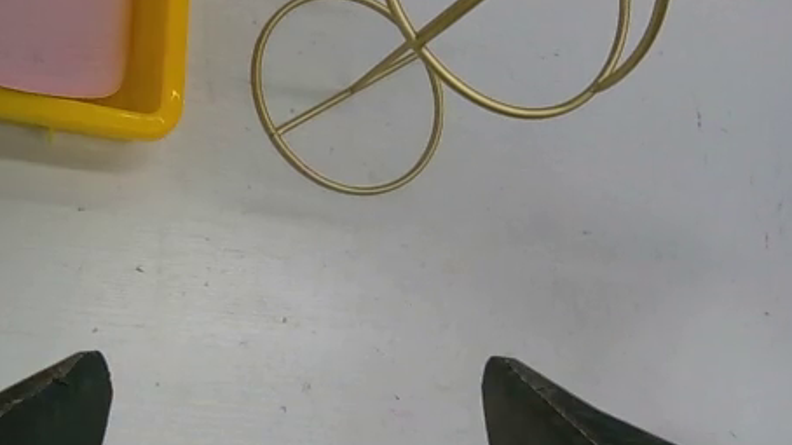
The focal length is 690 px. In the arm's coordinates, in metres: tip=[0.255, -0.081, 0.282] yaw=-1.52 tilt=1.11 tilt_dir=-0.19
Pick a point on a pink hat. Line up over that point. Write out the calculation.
Pink hat: pixel (14, 0)
Going straight down, the gripper lands at: (107, 394)
Offset right in the picture: about -0.064 m
Offset up in the picture: about 0.176 m
Picture right, in the arm's axes = (cos(yaw), sin(yaw)) = (cos(-1.52), sin(-1.52)) = (0.051, -0.999)
Picture up, in the arm's axes = (-sin(yaw), cos(yaw)) = (0.999, 0.051)
Move = offset right * picture right + offset up * picture up = -0.064 * (0.051, -0.999) + 0.176 * (0.999, 0.051) = (0.173, 0.073) m
Target = tip + move = (0.255, -0.081) + (0.173, 0.073) = (0.428, -0.008) m
Length of the move = sqrt(0.173^2 + 0.073^2) = 0.188 m
Lined up before the move (within 0.02 m)? 0.188 >= 0.02, so no
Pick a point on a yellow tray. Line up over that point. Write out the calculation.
Yellow tray: pixel (143, 112)
Going straight down, the gripper lands at: (107, 394)
Offset right in the picture: about 0.001 m
Offset up in the picture: about 0.145 m
Picture right, in the arm's axes = (cos(yaw), sin(yaw)) = (cos(-1.52), sin(-1.52)) = (0.051, -0.999)
Picture up, in the arm's axes = (-sin(yaw), cos(yaw)) = (0.999, 0.051)
Move = offset right * picture right + offset up * picture up = 0.001 * (0.051, -0.999) + 0.145 * (0.999, 0.051) = (0.145, 0.006) m
Target = tip + move = (0.255, -0.081) + (0.145, 0.006) = (0.400, -0.075) m
Length of the move = sqrt(0.145^2 + 0.006^2) = 0.145 m
Lined up before the move (within 0.02 m)? 0.145 >= 0.02, so no
